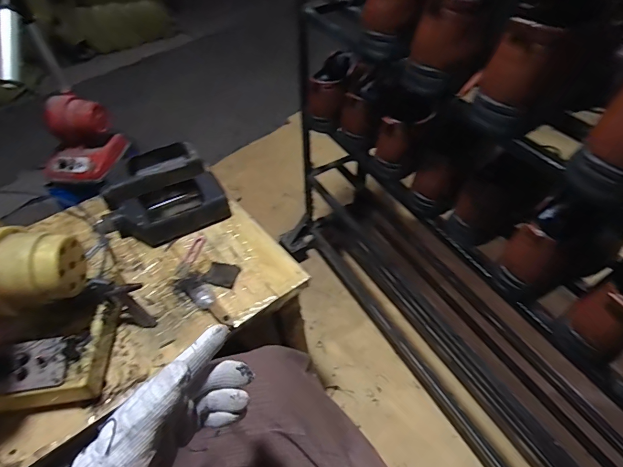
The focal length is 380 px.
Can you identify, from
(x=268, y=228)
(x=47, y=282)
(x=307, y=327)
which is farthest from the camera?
(x=268, y=228)

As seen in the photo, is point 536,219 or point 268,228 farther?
point 268,228

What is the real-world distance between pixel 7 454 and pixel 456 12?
2.749 ft

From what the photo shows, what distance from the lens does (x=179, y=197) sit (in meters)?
0.839

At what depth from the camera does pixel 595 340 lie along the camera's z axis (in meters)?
0.494

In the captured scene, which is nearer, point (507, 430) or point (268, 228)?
point (507, 430)

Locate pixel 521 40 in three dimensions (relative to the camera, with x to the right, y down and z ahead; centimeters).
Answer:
(23.4, -21.5, 42.0)

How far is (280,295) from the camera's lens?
26.72 inches

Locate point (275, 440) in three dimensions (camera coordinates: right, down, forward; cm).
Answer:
(-4.8, 27.6, 50.3)

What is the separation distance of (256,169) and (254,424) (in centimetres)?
126.0

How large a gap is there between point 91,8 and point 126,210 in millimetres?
1989

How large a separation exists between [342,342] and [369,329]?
0.094m

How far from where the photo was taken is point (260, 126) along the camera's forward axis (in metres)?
2.053

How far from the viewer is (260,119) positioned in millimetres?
2040

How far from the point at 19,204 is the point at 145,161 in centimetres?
103.3

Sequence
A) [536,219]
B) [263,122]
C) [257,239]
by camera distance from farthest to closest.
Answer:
[263,122], [257,239], [536,219]

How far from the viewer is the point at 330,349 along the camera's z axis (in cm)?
112.6

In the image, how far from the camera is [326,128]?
872mm

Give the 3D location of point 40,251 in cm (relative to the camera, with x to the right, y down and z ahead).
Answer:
(-36.0, 2.4, 50.2)

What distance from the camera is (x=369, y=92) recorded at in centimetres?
83.0

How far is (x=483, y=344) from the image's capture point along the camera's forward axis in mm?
1089

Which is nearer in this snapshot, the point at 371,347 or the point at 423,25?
the point at 423,25

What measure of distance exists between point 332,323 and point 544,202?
2.510ft
